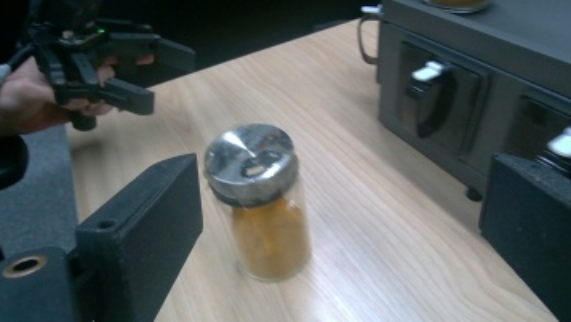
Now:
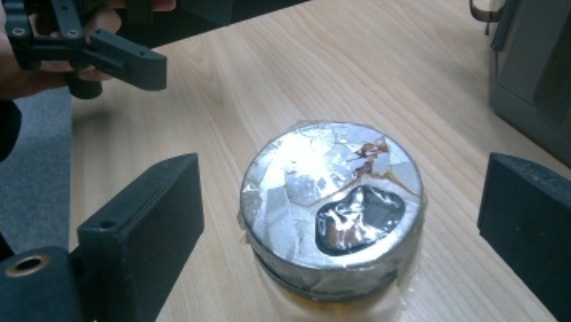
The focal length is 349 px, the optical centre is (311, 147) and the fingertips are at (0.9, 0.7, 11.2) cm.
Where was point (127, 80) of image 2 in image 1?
[128, 110]
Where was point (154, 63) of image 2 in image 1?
[146, 97]
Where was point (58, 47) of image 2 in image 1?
[83, 90]
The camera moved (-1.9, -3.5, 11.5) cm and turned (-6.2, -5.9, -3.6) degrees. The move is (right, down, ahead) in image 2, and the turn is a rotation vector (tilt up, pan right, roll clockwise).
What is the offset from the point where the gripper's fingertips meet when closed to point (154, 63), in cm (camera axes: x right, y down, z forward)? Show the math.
Same point in image 1: (146, 97)
Lens distortion: small
Without the rotation = (146, 97) rotated by (6.2, 5.9, 3.6) degrees = (189, 52)
Shift in x = 189 - 154 = 35 px
Pixels from centre = 189 - 311 = -122 px
Depth = (focal length * move right - pixels from centre * move ahead) / shift = (349 * (-1.9) - (-122) * 11.5) / 35 = (-663.1 - (-1403)) / 35 = 739.9 / 35 = 21.1 cm
Right of the camera = (x - centre x) * depth / focal length = (154 - 311) * 21.1 / 349 = -9.5 cm
Down from the camera = (y - centre y) * depth / focal length = (63 - 147) * 21.1 / 349 = -5.1 cm
From the fingertips = (right, down, depth) - fingertips = (-9.5, -5.1, 21.1) - (0.9, 0.7, 11.2) = (-10.4, -5.8, 9.9) cm
Is that point where the fingertips would close? no
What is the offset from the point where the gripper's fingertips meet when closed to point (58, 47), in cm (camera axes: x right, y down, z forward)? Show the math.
Same point in image 1: (83, 90)
Lens distortion: small
Without the rotation = (83, 90) rotated by (6.2, 5.9, 3.6) degrees = (131, 42)
Shift in x = 131 - 58 = 73 px
Pixels from centre = 131 - 311 = -180 px
Depth = (focal length * move right - pixels from centre * move ahead) / shift = (349 * (-1.9) - (-180) * 11.5) / 73 = (-663.1 - (-2070)) / 73 = 1406.9 / 73 = 19.3 cm
Right of the camera = (x - centre x) * depth / focal length = (58 - 311) * 19.3 / 349 = -14.0 cm
Down from the camera = (y - centre y) * depth / focal length = (47 - 147) * 19.3 / 349 = -5.5 cm
From the fingertips = (right, down, depth) - fingertips = (-14.0, -5.5, 19.3) - (0.9, 0.7, 11.2) = (-14.9, -6.2, 8.1) cm
Is that point where the fingertips would close? no
